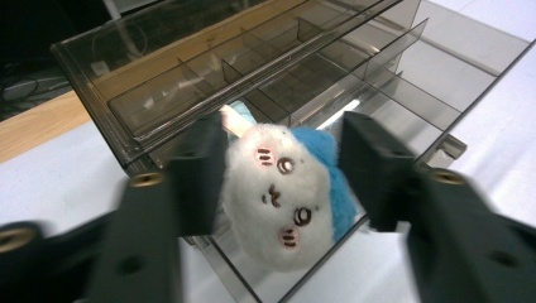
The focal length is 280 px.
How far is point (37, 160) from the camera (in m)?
0.248
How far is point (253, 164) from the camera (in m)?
0.103
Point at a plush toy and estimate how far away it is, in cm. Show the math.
Position in the image: (287, 200)
Opposite edges: (287, 270), (289, 129)
Span in pixels = √((289 - 287)² + (270 - 129)²) = 141 px
Actual span ≈ 5.8 cm
Depth = focal length · actual span / span in pixels = 280 · 5.8 / 141 = 11.5 cm
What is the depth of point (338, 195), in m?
0.108
